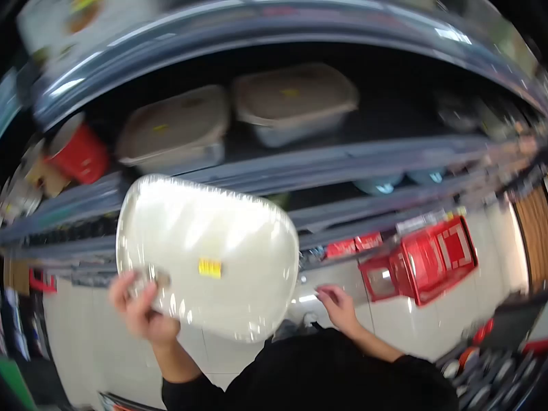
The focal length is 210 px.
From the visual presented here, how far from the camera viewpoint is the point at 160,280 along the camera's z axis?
180mm

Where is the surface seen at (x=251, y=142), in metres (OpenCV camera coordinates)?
(-0.035, -0.097, 0.316)

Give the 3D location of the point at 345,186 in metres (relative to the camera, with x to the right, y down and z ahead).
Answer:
(0.185, -0.048, 0.526)

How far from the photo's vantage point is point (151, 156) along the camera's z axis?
0.26 meters

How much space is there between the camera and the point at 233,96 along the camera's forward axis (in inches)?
10.99

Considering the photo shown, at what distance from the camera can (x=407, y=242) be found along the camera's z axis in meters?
0.96

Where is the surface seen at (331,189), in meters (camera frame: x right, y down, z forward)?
(0.148, -0.041, 0.525)

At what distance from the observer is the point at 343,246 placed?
1.12 meters

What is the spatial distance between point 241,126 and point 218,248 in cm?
19.0

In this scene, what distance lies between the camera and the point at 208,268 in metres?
0.18

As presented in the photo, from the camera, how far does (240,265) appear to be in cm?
17.3

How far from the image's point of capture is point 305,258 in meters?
1.03

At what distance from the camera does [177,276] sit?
0.589 ft
